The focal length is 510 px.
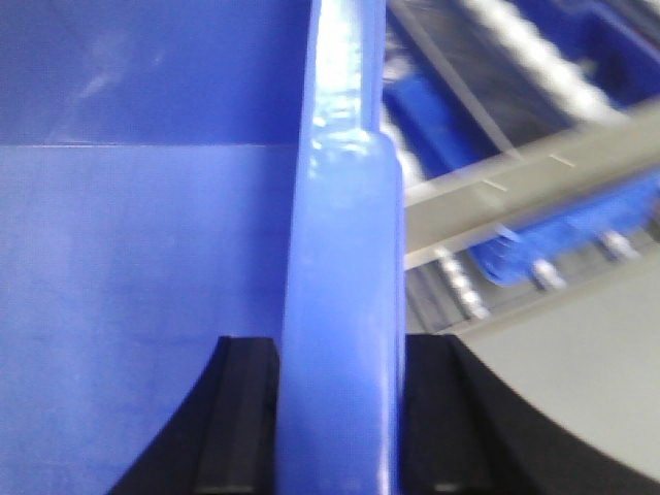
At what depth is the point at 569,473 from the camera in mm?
66

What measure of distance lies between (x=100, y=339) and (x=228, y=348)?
0.19m

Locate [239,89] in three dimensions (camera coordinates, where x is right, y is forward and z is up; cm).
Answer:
(-4.5, 25.7, 7.2)

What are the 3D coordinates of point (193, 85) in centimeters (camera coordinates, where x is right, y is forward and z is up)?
(-6.9, 25.9, 7.4)

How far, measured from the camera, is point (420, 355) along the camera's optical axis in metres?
0.10

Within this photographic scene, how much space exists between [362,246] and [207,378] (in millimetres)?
39

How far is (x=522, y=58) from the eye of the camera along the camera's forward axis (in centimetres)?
45.2

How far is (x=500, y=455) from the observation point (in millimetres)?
73

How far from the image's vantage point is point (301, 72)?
25.6 cm

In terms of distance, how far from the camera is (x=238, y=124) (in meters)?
0.28

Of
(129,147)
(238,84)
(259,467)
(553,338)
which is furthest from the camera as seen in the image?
(553,338)

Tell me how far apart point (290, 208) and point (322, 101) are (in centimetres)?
21.2

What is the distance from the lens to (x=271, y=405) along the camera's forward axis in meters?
0.09

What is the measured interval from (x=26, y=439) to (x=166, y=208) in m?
0.13

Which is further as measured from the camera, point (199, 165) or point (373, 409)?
point (199, 165)

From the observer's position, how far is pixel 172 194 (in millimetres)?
285

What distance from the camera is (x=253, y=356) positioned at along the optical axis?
101 mm

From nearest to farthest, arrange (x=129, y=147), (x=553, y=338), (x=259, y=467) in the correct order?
(x=259, y=467), (x=129, y=147), (x=553, y=338)

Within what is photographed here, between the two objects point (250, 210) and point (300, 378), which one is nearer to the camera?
point (300, 378)

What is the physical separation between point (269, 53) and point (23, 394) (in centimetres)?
20.6

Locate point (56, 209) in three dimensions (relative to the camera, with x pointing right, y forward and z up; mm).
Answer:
(-157, 297, 13)

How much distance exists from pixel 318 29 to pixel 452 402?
0.08 m
